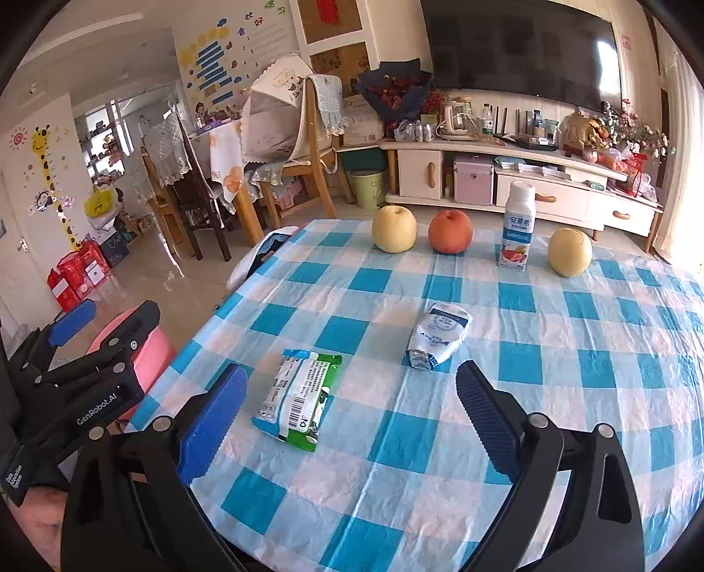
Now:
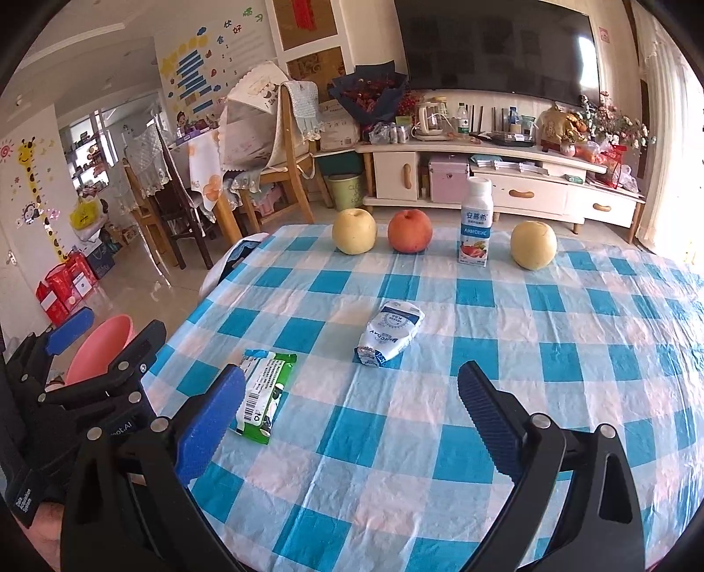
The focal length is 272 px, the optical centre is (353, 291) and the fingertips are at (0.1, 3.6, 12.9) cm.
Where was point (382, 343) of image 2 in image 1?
[433, 346]
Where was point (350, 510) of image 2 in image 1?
[403, 518]
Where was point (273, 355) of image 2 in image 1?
[316, 356]
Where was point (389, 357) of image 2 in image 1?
[440, 360]
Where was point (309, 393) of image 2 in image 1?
[357, 396]
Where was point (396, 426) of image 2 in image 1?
[448, 431]
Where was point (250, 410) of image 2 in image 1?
[295, 416]
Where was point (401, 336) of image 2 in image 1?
[452, 340]
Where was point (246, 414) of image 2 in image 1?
[290, 419]
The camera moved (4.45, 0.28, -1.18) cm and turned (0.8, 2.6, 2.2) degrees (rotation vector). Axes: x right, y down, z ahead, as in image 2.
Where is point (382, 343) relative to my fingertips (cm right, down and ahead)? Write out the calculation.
Same point in image 1: (433, 346)
Lens distortion: too large to triangulate
Depth ≈ 29.3 cm
Right of the camera = (x - centre x) * depth / focal length = (382 - 353) * 29.3 / 272 = 3.1 cm
Down from the camera = (y - centre y) * depth / focal length = (343 - 291) * 29.3 / 272 = 5.6 cm
Offset = (right, down, depth) - fingertips = (3.1, 5.6, 29.3) - (0.1, 3.6, 12.9) = (3.0, 2.0, 16.4) cm
Is that point where the fingertips would close? no
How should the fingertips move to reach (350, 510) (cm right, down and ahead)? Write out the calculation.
Same point in image 1: (403, 518)
Lens distortion: too large to triangulate
Depth ≈ 17.7 cm
Right of the camera ≈ -0.3 cm
Down from the camera ≈ 18.9 cm
Offset = (right, down, depth) - fingertips = (-0.3, 18.9, 17.7) - (0.1, 3.6, 12.9) = (-0.4, 15.3, 4.8) cm
Is that point where the fingertips would close? no
